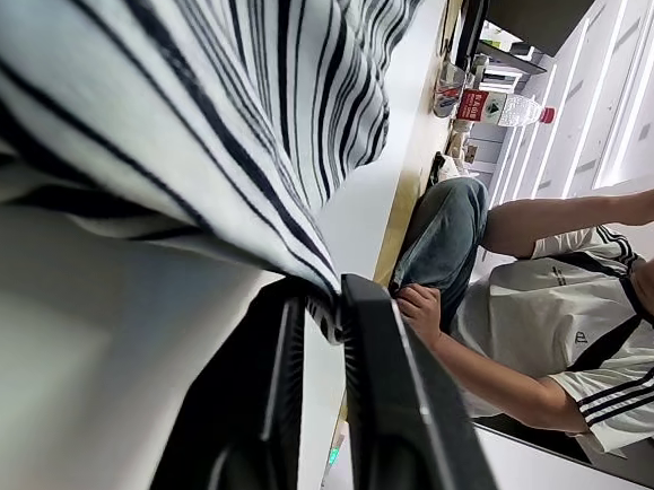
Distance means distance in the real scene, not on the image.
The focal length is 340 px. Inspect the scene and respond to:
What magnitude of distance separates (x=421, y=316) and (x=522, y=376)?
0.265 m

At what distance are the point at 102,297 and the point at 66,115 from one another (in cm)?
3.6

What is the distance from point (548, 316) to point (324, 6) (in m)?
0.909

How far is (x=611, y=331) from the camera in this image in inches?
30.15

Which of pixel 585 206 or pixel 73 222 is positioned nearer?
pixel 73 222

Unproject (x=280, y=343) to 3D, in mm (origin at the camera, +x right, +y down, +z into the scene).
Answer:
(-9, 20, 67)

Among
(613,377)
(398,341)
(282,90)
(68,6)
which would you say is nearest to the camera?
(68,6)

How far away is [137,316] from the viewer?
75 millimetres

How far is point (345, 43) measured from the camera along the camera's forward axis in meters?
0.124

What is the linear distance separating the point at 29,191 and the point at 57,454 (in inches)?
2.06

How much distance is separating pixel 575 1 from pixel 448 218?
493mm

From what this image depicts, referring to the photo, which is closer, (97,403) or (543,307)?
(97,403)

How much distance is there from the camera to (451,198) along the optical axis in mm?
811

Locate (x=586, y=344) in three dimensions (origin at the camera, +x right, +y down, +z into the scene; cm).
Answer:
(58.5, 22.6, 76.1)

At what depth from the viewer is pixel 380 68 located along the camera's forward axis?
173mm

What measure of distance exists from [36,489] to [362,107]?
0.524 ft

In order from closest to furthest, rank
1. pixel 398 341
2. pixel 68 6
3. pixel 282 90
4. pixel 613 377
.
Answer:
pixel 68 6, pixel 398 341, pixel 282 90, pixel 613 377

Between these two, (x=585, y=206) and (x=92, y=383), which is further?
(x=585, y=206)

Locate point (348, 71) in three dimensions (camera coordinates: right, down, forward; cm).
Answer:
(0.8, -6.6, 13.5)

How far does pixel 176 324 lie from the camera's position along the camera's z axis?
0.086 m

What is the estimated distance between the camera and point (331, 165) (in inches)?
6.36

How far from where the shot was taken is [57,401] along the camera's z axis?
2.47 inches

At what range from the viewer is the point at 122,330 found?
72 mm
